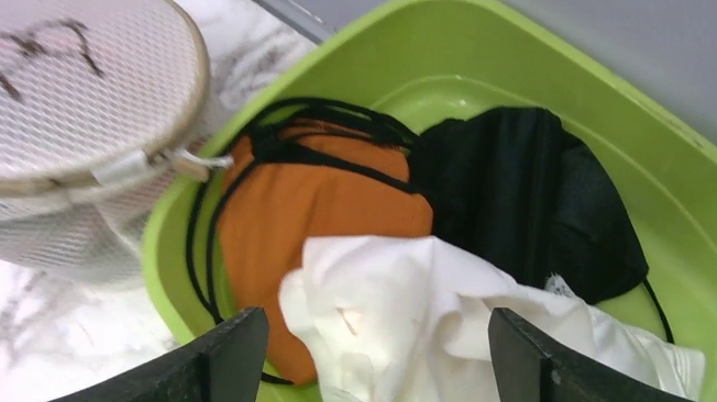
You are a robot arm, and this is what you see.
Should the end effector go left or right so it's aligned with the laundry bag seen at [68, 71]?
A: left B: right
A
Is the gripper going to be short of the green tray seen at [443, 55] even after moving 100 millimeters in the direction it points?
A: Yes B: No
A
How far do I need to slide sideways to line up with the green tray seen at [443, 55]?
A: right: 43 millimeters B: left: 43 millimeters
A
